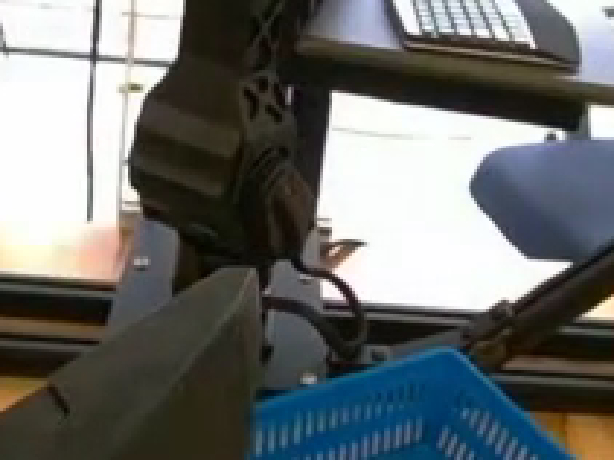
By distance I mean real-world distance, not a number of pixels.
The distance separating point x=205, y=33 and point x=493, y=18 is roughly 59 cm.
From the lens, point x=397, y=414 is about 51 cm away.
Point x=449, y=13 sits 99 cm from the camera.
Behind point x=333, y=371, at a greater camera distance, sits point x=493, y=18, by 44 cm.
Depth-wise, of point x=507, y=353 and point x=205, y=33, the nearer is point x=205, y=33.
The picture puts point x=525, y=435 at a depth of 47 cm.
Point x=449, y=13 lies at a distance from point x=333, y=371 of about 56 cm.
